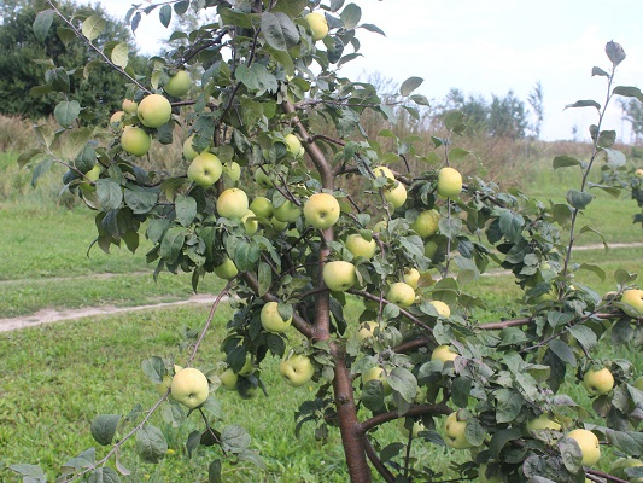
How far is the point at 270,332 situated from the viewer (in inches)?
63.3

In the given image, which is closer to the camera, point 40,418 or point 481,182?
point 481,182

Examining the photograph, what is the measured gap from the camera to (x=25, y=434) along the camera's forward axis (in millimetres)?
2941

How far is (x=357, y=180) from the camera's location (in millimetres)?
9070

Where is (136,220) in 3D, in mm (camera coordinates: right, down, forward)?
(-406, -46, 1442)

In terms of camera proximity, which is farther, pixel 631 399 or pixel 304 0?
pixel 631 399

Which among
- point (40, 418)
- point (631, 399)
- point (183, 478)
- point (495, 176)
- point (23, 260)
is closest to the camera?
point (631, 399)

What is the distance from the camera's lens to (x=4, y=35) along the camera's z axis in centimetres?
1682

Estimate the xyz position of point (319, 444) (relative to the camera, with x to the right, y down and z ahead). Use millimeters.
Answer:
(-11, 912, 2958)

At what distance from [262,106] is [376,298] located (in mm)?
491

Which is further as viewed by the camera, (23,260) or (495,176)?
(495,176)

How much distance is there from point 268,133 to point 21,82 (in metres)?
17.2

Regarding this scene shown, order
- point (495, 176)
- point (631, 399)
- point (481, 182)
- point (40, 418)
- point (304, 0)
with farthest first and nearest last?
point (495, 176), point (40, 418), point (481, 182), point (631, 399), point (304, 0)

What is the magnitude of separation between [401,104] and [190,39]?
0.59m

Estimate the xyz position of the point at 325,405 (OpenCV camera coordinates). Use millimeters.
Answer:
(10, 451, 1819)

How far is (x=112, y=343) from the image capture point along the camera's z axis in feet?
14.3

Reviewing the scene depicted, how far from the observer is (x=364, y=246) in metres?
1.47

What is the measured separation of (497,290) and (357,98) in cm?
499

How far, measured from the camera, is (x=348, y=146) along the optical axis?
1517 mm

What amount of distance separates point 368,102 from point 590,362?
0.81m

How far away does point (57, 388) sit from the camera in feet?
11.5

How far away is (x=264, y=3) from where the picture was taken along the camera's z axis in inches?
50.0

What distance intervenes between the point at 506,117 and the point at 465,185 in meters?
25.3
